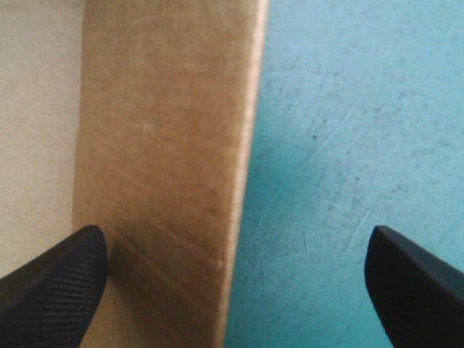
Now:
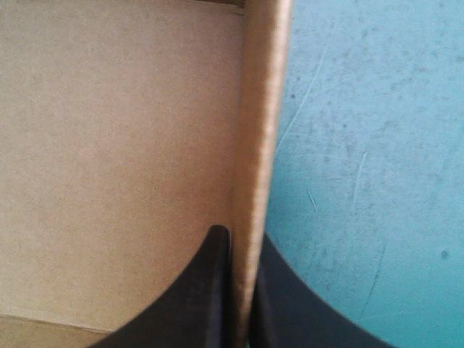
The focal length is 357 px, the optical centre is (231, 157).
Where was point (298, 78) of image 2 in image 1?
[324, 121]
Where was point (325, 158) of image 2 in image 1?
[330, 205]
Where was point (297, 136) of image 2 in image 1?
[308, 177]
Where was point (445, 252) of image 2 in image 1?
hidden
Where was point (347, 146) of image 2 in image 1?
[354, 199]
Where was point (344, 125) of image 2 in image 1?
[357, 178]
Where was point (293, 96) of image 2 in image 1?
[314, 137]
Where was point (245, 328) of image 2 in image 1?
on the gripper
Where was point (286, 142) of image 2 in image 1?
[295, 180]
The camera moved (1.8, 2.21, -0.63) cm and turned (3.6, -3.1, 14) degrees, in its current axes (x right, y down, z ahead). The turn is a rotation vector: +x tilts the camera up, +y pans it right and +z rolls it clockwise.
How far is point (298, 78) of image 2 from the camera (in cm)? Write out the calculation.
In image 1: (324, 121)
Lens distortion: small
With the camera's turn undone = (324, 121) rotated by (-3.6, 3.1, -14) degrees = (335, 119)
Disparity in y = 119 - 78 = 41 px
Pixels from centre = 119 - 157 = -38 px
Depth = (focal length × move down - pixels from centre × move ahead) / disparity = (357 × 2.21 - (-38) × (-0.63)) / 41 = (788.97 - 23.94) / 41 = 765.03 / 41 = 18.7 cm
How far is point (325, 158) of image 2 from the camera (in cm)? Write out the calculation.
In image 1: (330, 205)
Lens distortion: small
With the camera's turn undone = (330, 205) rotated by (-3.6, 3.1, -14) degrees = (364, 200)
Disparity in y = 200 - 158 = 42 px
Pixels from centre = 200 - 157 = 43 px
Depth = (focal length × move down - pixels from centre × move ahead) / disparity = (357 × 2.21 - 43 × (-0.63)) / 42 = (788.97 - (-27.09)) / 42 = 816.06 / 42 = 19.4 cm
